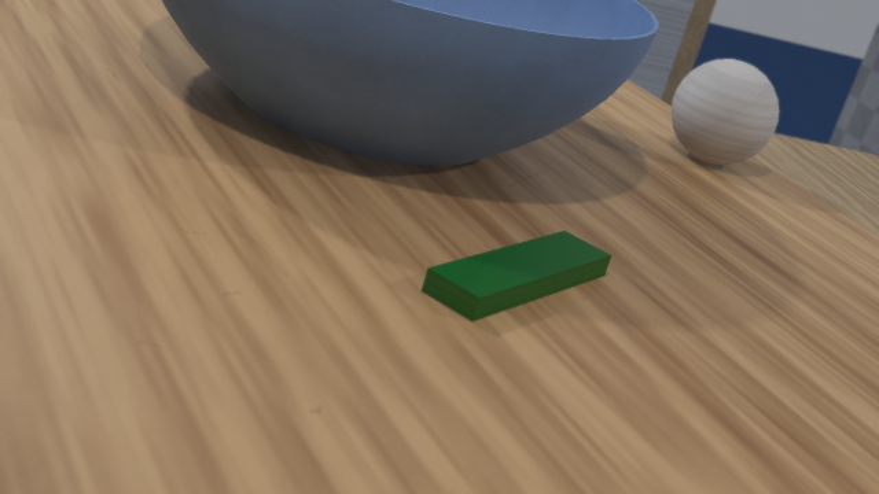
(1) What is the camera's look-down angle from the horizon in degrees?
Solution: 22 deg
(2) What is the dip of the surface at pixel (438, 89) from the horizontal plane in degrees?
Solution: 63 deg
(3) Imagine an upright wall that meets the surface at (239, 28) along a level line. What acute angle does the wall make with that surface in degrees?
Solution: 27 deg
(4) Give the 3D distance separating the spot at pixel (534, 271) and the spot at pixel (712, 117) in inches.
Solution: 6.6 in
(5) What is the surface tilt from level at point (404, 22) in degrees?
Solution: 84 deg
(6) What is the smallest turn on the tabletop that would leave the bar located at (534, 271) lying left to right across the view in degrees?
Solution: 51 deg
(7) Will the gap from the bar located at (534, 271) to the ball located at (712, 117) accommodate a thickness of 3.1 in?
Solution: yes
